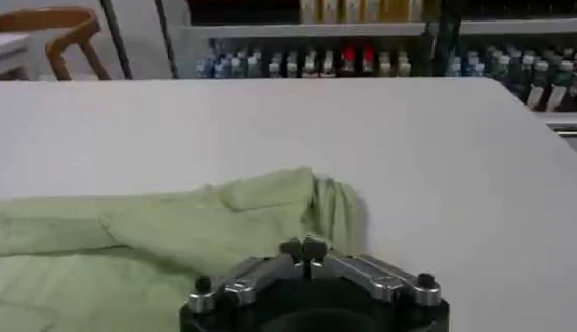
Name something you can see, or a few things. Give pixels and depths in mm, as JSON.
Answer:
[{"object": "shirt", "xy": [149, 248], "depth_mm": 280}]

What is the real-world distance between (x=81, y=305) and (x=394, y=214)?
0.266m

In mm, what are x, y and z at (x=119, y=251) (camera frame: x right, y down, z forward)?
(-146, 74, 292)

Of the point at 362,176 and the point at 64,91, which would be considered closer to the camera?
the point at 362,176

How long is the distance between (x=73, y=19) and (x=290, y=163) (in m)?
1.745

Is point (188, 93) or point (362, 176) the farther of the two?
point (188, 93)

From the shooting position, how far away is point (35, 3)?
191.8 cm

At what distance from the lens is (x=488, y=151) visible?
39.2 cm

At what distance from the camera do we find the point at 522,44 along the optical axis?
131.0cm

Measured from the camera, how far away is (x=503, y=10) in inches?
45.24

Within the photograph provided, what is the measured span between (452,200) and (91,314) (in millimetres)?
322

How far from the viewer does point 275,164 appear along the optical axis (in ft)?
1.273

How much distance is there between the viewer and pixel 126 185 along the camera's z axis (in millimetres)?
369

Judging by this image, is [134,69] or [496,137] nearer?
[496,137]

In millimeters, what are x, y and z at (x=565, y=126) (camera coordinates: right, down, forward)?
(1025, -146, 1229)

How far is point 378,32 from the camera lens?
3.925 feet

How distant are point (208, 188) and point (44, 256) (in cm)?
15.5

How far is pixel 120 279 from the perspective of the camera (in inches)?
10.53
